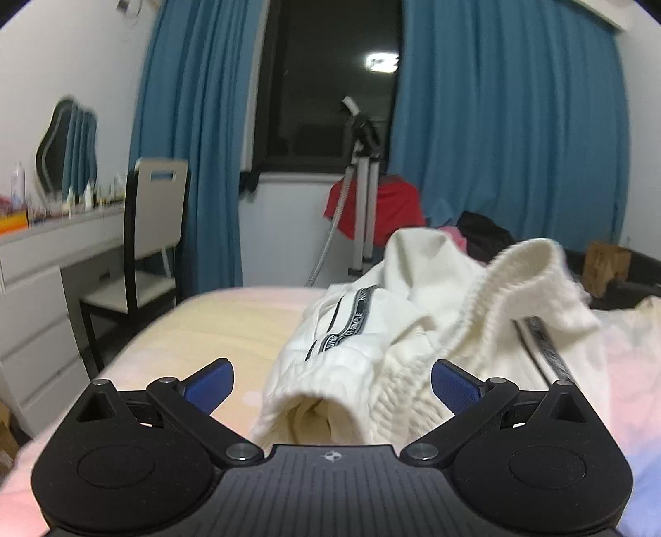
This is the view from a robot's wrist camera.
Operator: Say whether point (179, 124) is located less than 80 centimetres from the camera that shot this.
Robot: No
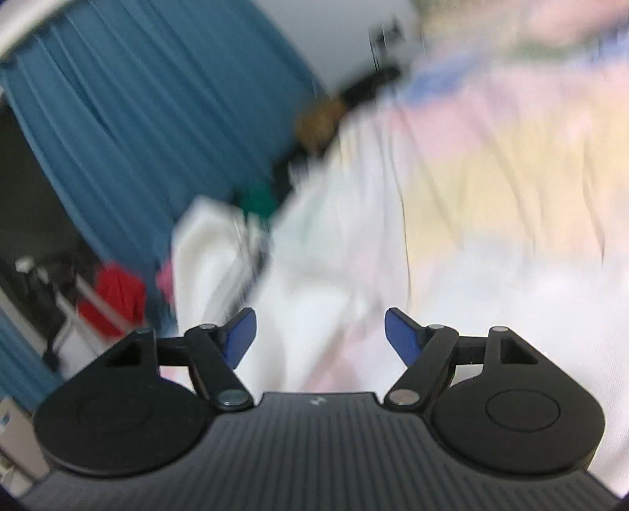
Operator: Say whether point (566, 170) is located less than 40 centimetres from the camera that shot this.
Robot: Yes
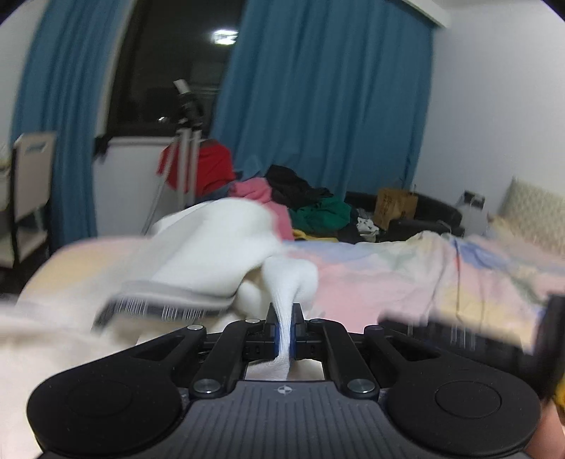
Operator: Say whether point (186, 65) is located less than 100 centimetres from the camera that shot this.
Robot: No
